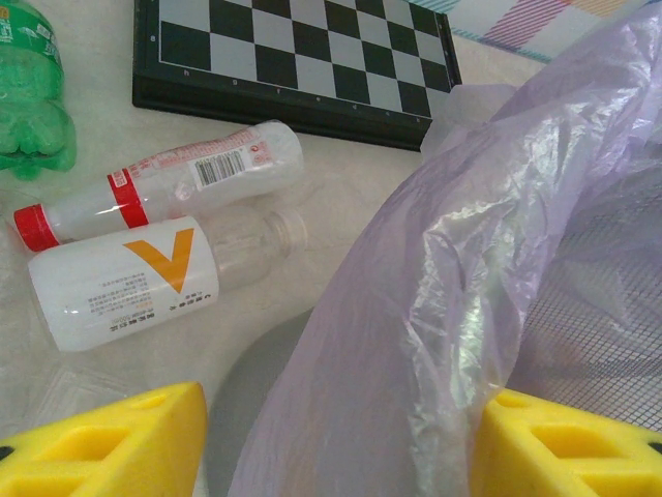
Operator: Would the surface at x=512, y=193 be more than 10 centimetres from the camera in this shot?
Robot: nope
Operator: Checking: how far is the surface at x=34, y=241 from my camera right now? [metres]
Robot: 0.263 metres
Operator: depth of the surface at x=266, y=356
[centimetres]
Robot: 33.3 centimetres
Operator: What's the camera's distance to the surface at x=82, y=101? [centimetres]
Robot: 32.4 centimetres
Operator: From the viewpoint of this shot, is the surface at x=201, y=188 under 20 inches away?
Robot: yep
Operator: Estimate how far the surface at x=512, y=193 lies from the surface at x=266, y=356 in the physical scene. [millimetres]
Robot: 289 millimetres
